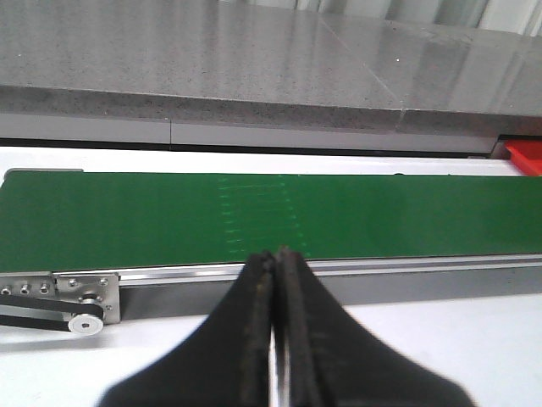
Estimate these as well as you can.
the camera and point 389,298 less than 300 mm apart?
(a) No
(b) Yes
(a) No

How far apart, point to point, are point 374,373 and point 200,68?
(a) 2401 mm
(b) 1295 mm
(c) 377 mm
(d) 699 mm
(d) 699 mm

How far away from the viewer does point 145,192 sit?
(a) 2070 mm
(b) 759 mm
(c) 1253 mm
(d) 459 mm
(d) 459 mm

